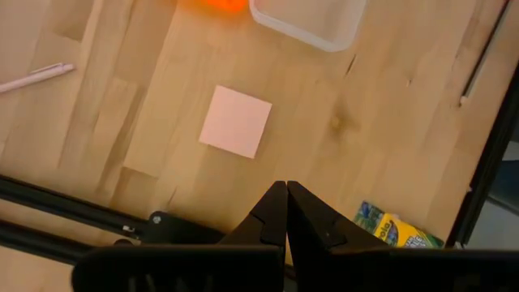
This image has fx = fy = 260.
### Would you say the pale pink square block at (237, 117) is less than 600 millimetres from the gripper's fingertips?
Yes

